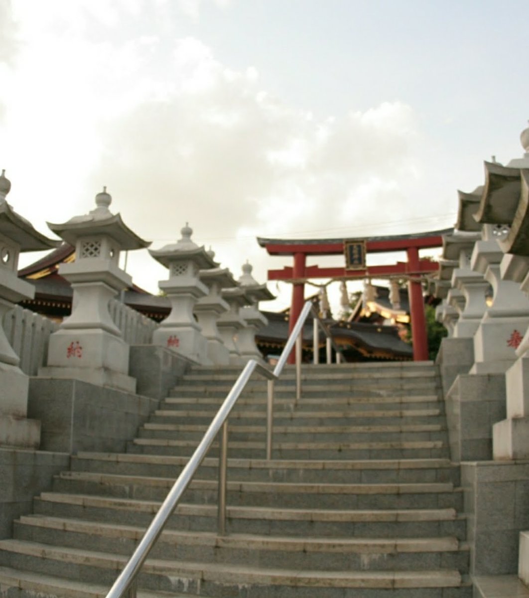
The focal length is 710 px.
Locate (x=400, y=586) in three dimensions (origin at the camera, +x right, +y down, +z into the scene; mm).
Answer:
(803, 1692, 4164)

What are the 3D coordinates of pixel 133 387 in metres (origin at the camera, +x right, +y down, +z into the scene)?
(-1.55, 1.05, 8.35)

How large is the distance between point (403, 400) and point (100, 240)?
3916 mm

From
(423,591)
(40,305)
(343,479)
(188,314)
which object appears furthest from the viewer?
(40,305)

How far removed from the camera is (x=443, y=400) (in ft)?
24.4

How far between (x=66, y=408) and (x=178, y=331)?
13.8 feet

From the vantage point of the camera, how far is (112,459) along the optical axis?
6.49 m

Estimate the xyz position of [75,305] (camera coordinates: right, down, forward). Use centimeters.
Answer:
(-221, 8, 827)

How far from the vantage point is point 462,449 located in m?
5.52

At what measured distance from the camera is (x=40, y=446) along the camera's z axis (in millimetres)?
6598

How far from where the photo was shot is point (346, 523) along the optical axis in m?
4.91

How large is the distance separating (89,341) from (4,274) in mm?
1613

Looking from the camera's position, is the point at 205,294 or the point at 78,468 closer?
the point at 78,468

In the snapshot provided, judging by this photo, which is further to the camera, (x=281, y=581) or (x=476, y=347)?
(x=476, y=347)

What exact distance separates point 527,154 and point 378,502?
9.92 ft

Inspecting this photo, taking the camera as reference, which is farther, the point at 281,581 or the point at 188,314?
the point at 188,314

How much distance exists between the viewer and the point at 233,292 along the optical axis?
43.7 feet

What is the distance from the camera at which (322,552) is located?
14.9ft

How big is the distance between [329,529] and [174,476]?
1.83 m

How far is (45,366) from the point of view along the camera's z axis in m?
7.93

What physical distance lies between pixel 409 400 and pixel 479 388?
199 centimetres

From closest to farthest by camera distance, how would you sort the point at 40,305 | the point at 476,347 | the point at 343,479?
the point at 343,479 → the point at 476,347 → the point at 40,305

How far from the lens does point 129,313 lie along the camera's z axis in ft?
32.2
